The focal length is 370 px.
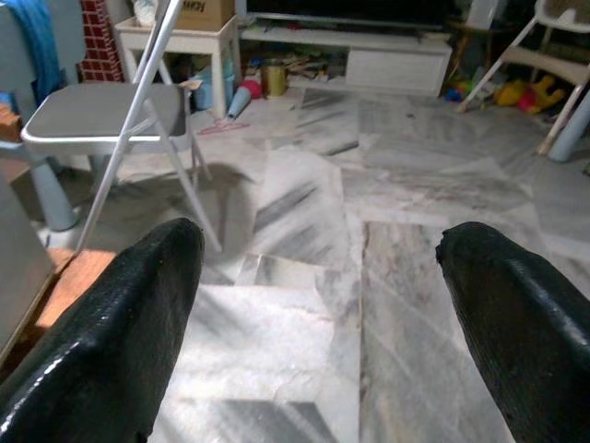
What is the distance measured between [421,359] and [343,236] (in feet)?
1.489

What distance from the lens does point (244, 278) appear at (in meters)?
1.074

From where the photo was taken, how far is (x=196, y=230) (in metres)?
0.100

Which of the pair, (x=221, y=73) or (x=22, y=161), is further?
(x=221, y=73)

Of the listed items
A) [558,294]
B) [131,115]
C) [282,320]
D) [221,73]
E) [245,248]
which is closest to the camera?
[558,294]

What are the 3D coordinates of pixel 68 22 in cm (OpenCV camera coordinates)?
(-63.4, -54.2, 104.4)

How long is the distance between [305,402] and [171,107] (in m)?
0.813

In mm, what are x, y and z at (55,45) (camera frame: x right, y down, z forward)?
(-636, -453, 991)

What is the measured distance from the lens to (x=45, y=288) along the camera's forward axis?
73.8 centimetres

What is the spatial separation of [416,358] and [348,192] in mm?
683

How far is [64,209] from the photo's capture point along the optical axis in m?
1.164

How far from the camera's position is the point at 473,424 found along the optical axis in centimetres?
79.2

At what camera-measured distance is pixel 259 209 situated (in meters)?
1.318

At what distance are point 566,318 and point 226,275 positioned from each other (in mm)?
1060

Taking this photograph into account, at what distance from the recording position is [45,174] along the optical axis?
109.0 cm

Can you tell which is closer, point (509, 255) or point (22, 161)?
point (509, 255)

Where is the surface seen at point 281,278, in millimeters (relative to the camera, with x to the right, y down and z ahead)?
(-39, 178, 1080)

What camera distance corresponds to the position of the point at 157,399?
0.244 ft

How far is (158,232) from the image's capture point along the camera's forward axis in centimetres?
8.7

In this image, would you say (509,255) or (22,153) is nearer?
(509,255)

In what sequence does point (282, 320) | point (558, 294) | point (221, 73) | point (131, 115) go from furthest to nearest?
point (221, 73), point (282, 320), point (131, 115), point (558, 294)

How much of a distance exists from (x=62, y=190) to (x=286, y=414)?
0.940 m

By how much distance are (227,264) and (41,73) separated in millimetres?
710
